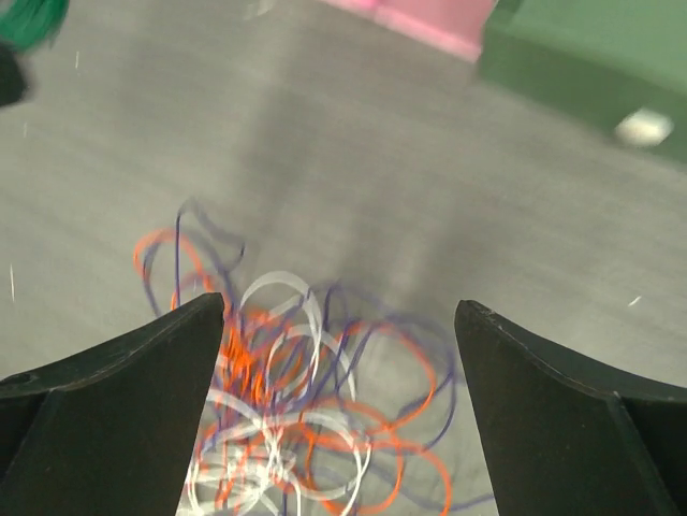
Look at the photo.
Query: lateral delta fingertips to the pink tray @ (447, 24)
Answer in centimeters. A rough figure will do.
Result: 7 right
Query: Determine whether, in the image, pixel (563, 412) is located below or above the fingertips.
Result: below
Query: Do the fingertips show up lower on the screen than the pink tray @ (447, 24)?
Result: yes
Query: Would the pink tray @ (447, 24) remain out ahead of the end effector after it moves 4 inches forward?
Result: yes
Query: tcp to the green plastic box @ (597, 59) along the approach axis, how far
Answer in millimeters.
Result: 103
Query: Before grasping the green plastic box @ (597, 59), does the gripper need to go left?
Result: no
